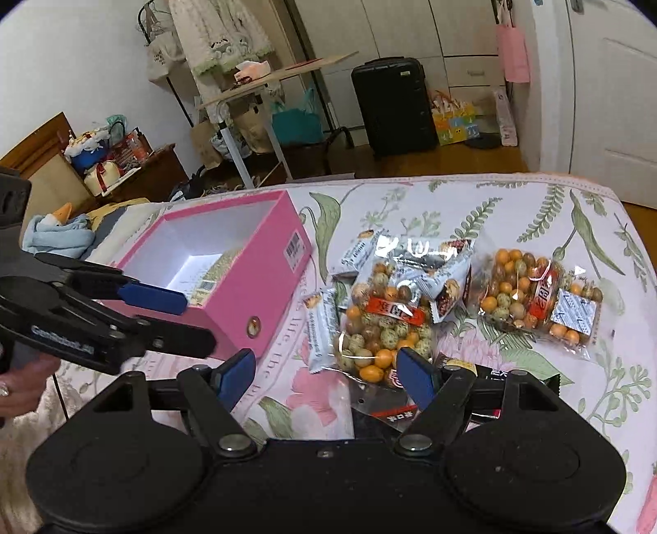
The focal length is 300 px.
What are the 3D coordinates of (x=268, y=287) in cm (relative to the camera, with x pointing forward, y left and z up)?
(35.4, 6.4, -0.1)

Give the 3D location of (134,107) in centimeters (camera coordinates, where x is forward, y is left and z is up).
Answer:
(138.7, 116.3, 110.1)

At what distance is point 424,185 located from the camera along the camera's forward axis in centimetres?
49.0

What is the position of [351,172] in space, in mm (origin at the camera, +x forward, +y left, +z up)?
(1515, -139, 586)

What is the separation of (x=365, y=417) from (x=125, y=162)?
1.645 meters

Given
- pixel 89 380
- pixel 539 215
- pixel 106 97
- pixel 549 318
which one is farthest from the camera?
pixel 106 97

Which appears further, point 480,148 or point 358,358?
point 480,148

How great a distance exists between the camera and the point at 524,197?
15.10 inches

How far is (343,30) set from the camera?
1233 mm

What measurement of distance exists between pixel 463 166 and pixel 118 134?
1809 millimetres

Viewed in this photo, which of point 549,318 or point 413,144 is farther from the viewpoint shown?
point 413,144

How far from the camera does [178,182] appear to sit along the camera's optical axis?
4.603 ft

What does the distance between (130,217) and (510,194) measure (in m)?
1.131

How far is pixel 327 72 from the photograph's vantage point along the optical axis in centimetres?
143.3

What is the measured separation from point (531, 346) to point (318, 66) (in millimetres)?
925

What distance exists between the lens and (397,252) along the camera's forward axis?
0.353 meters

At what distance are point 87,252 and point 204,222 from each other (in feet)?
2.564

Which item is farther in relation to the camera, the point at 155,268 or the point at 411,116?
the point at 411,116

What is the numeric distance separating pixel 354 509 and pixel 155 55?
7.279ft

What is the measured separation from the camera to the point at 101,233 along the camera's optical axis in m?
0.959

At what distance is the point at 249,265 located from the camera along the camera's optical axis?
32.3 centimetres

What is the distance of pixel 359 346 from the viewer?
0.267 metres

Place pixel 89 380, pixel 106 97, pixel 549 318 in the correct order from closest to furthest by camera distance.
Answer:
pixel 549 318, pixel 89 380, pixel 106 97
